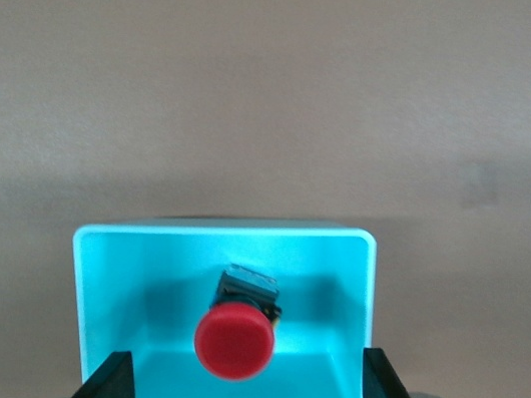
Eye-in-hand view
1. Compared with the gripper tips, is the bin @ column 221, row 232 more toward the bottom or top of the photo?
Top
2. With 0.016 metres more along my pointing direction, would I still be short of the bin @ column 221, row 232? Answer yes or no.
Yes
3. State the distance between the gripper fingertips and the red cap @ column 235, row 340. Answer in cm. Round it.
Approximately 2 centimetres
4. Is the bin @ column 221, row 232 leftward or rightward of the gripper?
Left
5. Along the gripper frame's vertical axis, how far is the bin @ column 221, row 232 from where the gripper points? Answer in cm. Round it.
Up: 5 centimetres
